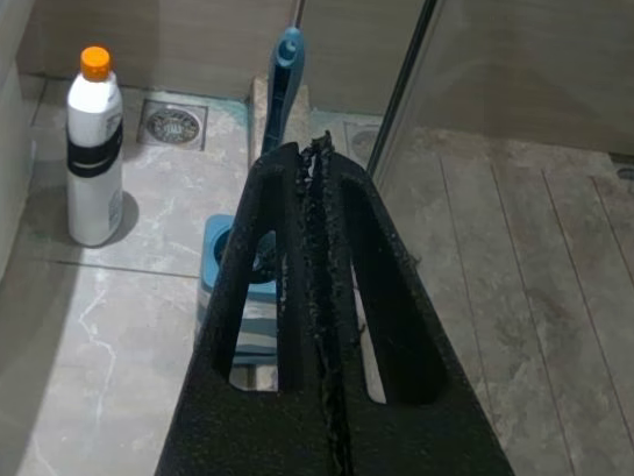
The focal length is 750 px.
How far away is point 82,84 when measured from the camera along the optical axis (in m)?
0.714

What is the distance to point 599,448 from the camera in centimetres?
77.6

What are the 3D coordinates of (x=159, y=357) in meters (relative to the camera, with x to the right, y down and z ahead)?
(-0.173, 0.128, 0.801)

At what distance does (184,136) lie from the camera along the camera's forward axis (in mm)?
1016

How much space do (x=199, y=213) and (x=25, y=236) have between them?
0.707 ft

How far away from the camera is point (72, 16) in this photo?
973 millimetres

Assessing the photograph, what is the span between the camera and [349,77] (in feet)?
3.332

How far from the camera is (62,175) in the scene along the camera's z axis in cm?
91.8

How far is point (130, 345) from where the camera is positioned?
2.633 feet

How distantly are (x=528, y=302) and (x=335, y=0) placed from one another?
427 mm

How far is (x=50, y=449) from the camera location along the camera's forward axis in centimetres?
70.4

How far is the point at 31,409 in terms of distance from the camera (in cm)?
72.5

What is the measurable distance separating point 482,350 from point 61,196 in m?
0.526

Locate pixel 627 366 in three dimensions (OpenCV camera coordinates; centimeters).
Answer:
(32.7, 13.5, 85.0)

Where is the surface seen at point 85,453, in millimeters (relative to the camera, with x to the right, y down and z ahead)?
(-227, 208, 713)
